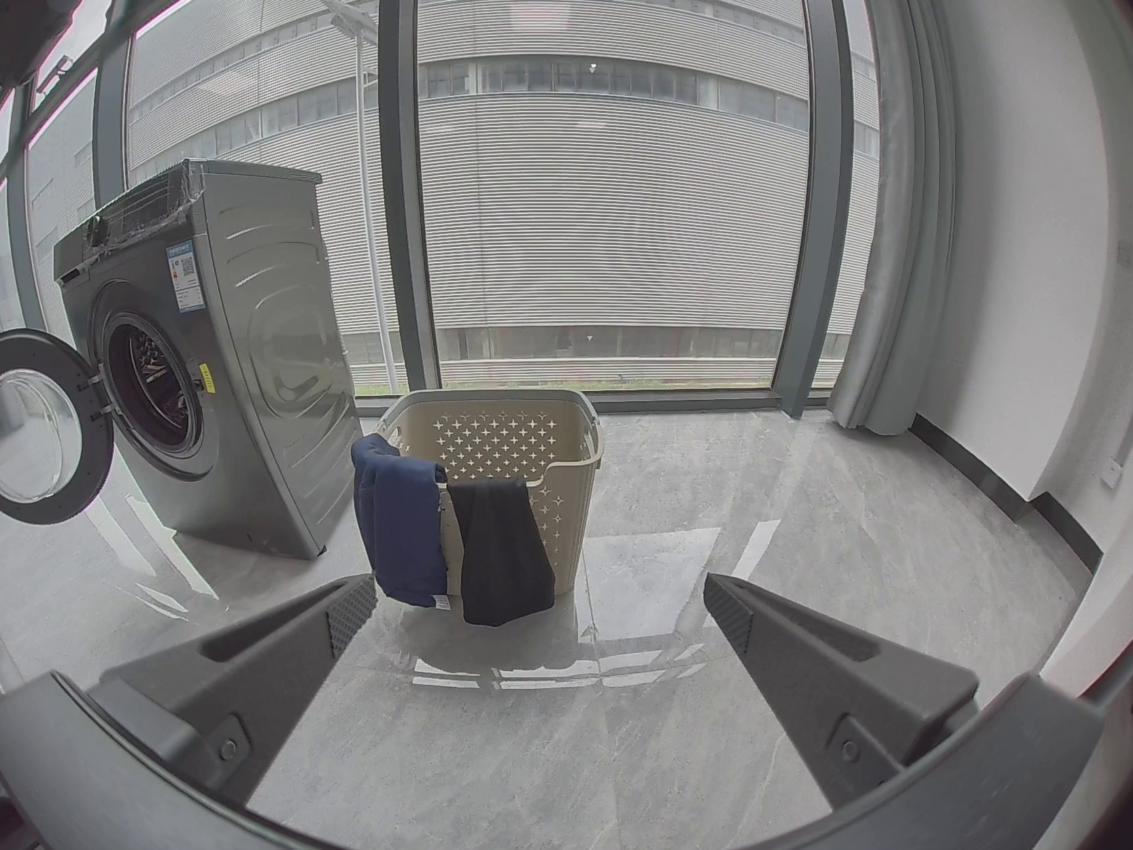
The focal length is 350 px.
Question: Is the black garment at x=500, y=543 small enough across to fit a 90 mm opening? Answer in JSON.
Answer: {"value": false}

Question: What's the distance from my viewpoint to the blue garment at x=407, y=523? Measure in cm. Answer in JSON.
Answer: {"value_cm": 48.9}

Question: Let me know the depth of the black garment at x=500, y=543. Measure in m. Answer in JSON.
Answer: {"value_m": 0.506}

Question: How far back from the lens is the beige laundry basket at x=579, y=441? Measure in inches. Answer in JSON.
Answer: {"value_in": 27.9}

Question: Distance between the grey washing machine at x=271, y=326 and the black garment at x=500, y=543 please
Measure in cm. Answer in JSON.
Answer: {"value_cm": 58.9}

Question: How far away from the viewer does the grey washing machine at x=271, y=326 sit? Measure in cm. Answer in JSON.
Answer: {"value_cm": 58.6}

